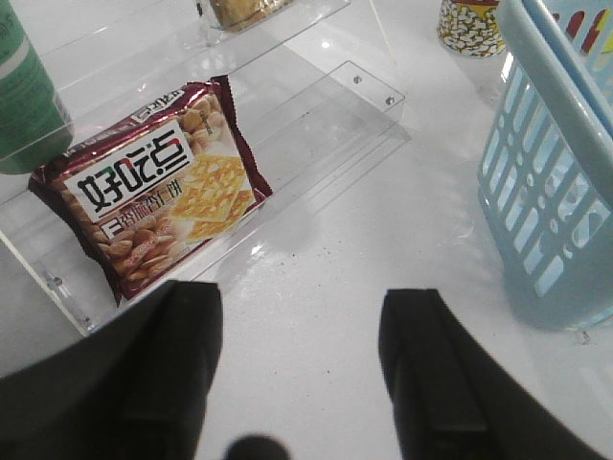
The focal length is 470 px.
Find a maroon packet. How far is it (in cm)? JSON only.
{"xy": [146, 191], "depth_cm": 31.9}
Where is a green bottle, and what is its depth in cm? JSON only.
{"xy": [34, 129], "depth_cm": 29.6}
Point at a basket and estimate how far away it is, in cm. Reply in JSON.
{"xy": [546, 168], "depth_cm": 30.5}
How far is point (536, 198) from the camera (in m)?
0.326
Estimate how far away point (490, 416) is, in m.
0.072
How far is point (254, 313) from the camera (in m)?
0.368
